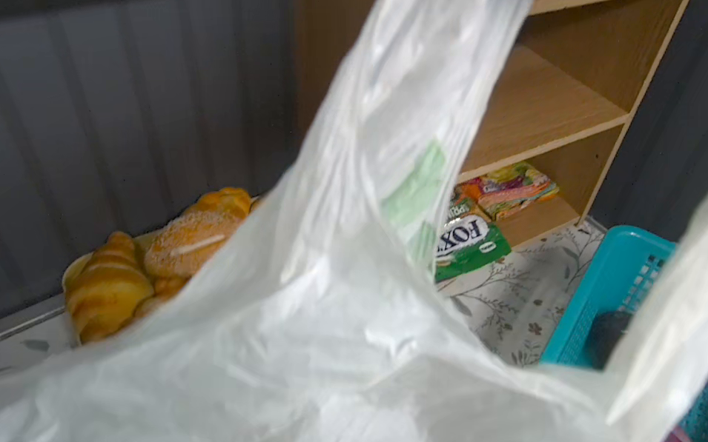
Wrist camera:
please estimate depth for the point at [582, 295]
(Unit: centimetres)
46.9 cm
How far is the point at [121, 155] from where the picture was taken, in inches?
21.8 in
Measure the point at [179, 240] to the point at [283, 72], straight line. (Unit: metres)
0.231 m
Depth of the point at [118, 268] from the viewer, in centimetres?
53.1 cm
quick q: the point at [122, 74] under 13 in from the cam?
no
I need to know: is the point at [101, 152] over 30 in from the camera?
no
